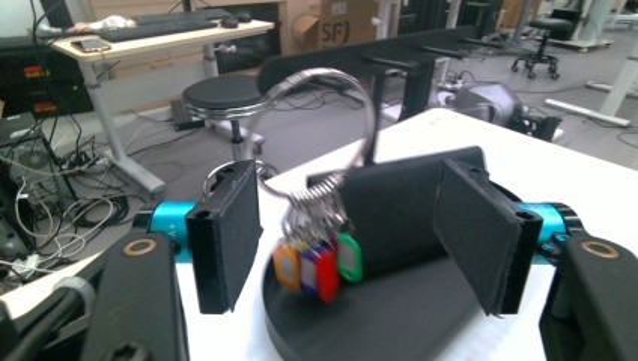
1. Distance of the surface at (14, 187) from the lens? Answer in m. Digits only.
1.21
2. Tell me the distance between the camera and the surface at (134, 119). Answer in m. Digits only.
2.12
3. How far apart are the surface at (75, 208) and the surface at (14, 187) in real space, point to point? Answer in m. Digits only.
0.21
4. In terms of distance to the camera, which is greater: the surface at (581, 51) or the surface at (113, 107)?
surface at (581, 51)
5. Guess how far the surface at (98, 167) is from the lens. Answer in m. Digits only.
1.63
6. If I'm looking through this camera, how far away is the surface at (33, 298)? Answer in m. Digits only.
0.29
